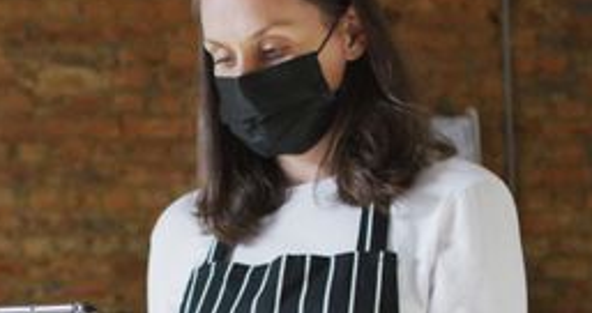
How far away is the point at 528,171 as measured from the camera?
6652 mm

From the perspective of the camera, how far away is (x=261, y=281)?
1769 mm

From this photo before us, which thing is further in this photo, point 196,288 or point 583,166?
point 583,166

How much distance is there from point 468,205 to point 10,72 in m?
4.89

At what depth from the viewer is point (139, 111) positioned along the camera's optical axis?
642 cm

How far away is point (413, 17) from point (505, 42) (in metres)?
0.38

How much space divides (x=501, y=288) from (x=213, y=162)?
43 cm

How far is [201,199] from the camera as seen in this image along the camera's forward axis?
189 cm

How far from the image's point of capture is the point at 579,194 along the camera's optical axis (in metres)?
6.68

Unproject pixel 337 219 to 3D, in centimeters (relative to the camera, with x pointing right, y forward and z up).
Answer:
(4, 176, -7)

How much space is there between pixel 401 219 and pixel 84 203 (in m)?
4.72

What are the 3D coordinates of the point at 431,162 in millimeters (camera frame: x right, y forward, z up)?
(139, 1746, -6)

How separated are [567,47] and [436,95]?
0.58 metres

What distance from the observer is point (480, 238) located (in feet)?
5.39

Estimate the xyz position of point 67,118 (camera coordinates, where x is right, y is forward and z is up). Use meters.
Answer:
(-0.86, 6.38, 0.14)

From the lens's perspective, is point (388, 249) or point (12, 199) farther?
point (12, 199)

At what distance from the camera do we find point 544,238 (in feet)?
21.8

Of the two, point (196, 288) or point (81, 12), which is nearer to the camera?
point (196, 288)

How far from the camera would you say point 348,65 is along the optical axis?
1845 millimetres

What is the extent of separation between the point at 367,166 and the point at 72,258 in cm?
466

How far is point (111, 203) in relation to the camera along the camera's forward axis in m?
6.36
